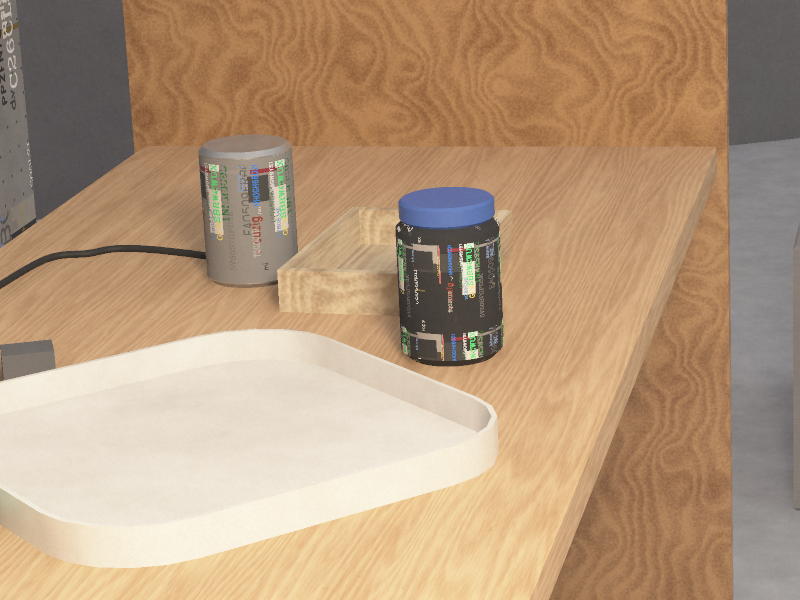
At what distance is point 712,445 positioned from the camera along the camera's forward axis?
2413mm

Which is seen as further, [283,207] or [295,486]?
[283,207]

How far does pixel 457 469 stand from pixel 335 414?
0.154 metres

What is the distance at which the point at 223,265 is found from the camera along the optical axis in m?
1.917

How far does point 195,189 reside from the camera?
2.258 m

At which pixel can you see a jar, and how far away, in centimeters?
(449, 276), 167.3 centimeters

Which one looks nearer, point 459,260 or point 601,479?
point 459,260

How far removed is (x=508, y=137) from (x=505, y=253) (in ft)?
1.376

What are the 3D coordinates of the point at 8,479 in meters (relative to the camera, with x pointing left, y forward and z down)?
(0.244, 1.508, 0.112)

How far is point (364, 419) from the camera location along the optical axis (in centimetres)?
158.6

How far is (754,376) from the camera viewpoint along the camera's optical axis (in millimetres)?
3935

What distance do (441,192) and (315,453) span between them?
26.4 cm

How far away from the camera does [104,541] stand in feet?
4.474

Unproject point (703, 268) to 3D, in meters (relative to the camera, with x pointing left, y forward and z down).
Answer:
(-0.296, 2.364, -0.031)

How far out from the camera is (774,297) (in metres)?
4.367

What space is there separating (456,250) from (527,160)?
25.72 inches

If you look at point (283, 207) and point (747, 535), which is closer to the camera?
point (283, 207)

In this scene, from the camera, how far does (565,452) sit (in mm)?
1516
